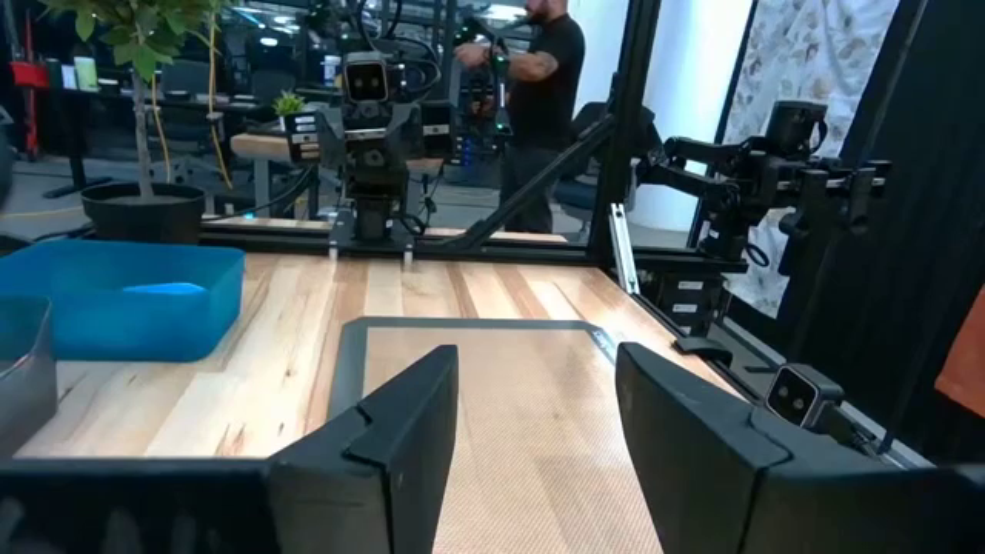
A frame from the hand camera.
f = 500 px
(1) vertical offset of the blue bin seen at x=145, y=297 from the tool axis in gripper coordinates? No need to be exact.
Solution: down: 0.09 meters
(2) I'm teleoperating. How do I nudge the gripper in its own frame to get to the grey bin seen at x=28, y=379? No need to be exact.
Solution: left: 0.31 meters, down: 0.11 meters and forward: 0.18 meters
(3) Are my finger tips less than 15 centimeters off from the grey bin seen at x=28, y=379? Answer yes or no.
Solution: no
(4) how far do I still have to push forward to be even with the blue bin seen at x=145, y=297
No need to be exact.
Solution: about 0.28 meters
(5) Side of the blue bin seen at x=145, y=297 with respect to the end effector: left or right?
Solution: left
